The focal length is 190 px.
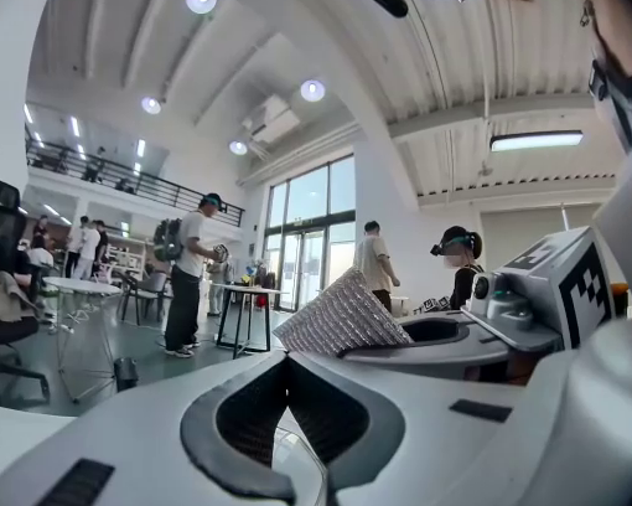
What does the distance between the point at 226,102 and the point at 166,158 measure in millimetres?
2439

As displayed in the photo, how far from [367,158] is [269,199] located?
11.170ft

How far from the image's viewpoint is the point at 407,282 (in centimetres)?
316.7

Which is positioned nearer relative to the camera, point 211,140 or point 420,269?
point 420,269

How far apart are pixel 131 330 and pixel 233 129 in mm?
5750

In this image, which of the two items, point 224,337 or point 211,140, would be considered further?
point 211,140

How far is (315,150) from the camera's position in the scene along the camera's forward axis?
4.69 m

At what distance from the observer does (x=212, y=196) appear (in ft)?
5.67

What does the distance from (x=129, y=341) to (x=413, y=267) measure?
4.18 meters

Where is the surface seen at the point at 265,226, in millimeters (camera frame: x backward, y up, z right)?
(-5862, 874, -1614)

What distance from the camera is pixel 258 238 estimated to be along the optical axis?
562.0cm

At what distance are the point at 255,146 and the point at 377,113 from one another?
15.707 ft

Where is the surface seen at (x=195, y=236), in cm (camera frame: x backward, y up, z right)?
(-147.8, 15.7, -109.0)

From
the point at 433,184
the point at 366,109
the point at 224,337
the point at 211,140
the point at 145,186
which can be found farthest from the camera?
the point at 211,140

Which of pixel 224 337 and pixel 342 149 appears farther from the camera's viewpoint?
pixel 342 149

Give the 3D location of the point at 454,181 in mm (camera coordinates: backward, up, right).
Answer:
(-2722, 1163, 2322)

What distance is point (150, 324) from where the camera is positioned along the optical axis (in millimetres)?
1944

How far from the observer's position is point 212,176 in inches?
213.11

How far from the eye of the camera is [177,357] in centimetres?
136.5

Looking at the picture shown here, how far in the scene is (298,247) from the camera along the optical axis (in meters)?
5.04

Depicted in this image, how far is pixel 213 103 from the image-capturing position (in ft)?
12.10

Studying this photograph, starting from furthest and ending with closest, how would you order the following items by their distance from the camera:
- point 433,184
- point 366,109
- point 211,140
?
point 211,140, point 433,184, point 366,109

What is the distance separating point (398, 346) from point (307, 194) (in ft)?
17.50
